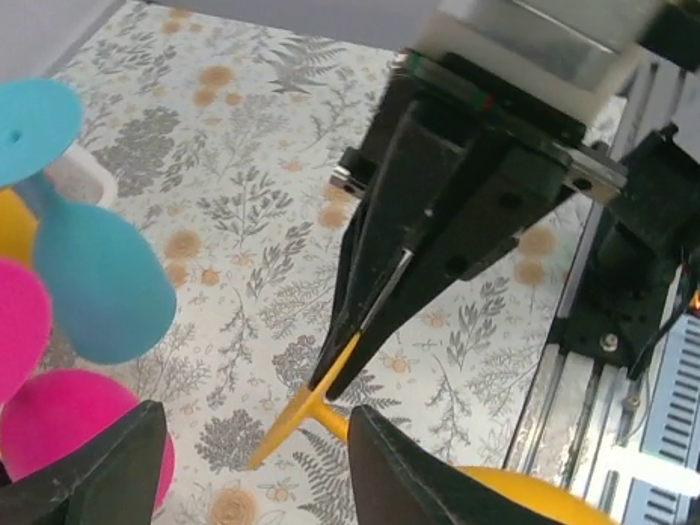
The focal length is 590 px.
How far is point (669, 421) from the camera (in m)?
0.47
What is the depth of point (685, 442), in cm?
46.2
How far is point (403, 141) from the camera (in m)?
0.18
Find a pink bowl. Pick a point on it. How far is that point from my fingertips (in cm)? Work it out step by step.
Where the fingertips would meet: at (248, 413), depth ≈ 14.9 cm
Pink bowl: at (59, 408), depth ≈ 27.4 cm
Forward = object depth - fingertip depth = 27.4 - 14.9 = 12.5 cm
Right of the fingertips ≈ -9.2 cm
Down from the fingertips ≈ 1.3 cm
Total distance = √(forward² + right² + down²) = √(12.5² + (-9.2)² + 1.3²) = 15.6 cm
